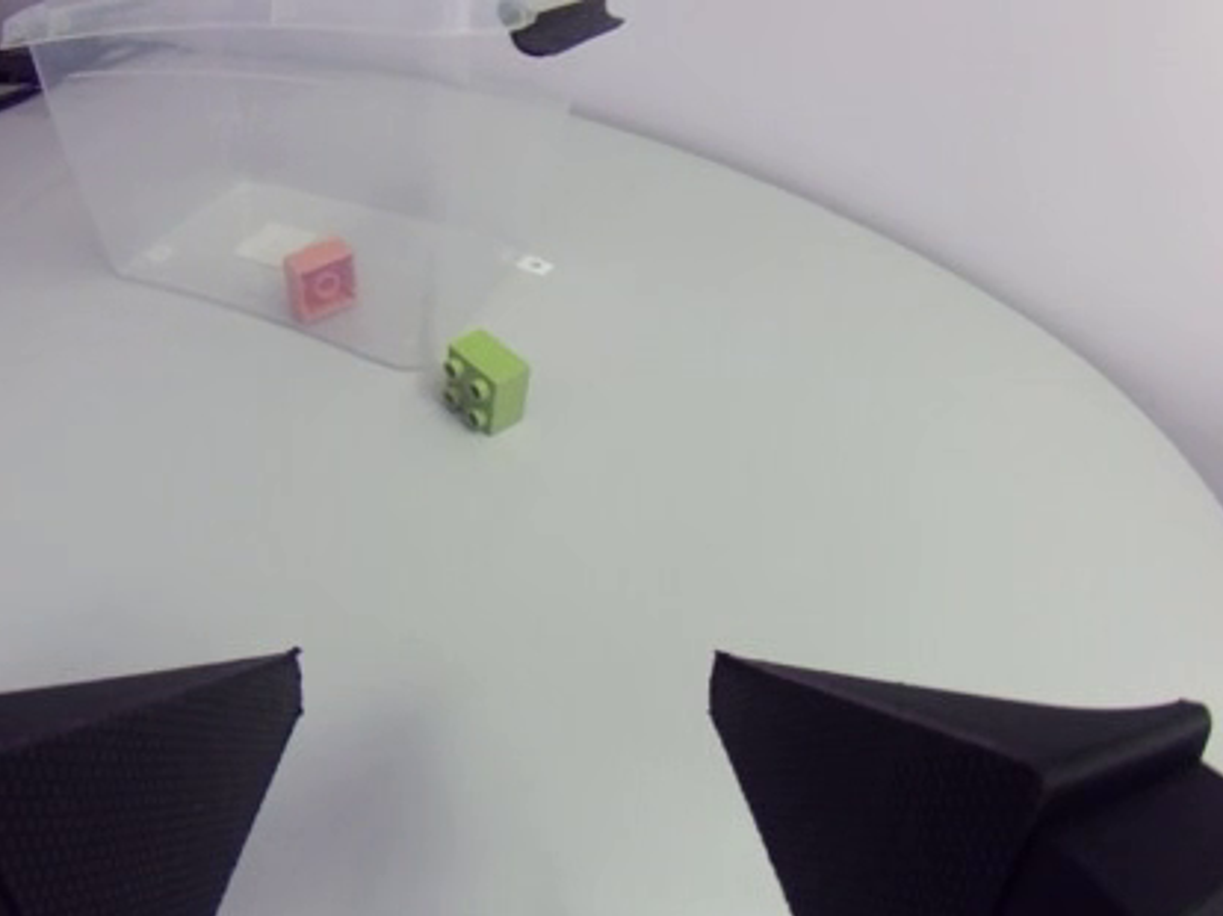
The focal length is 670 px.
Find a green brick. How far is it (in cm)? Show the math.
Position in the image: (485, 382)
Edge pixels: (485, 332), (485, 432)
Span in pixels = 432 − 332 = 100 px
Real span ≈ 4.3 cm
Depth = focal length × real span / span in pixels = 670 × 4.3 / 100 = 28.8 cm
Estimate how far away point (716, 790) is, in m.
0.201
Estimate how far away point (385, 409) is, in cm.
29.2
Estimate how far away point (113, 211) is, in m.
0.299
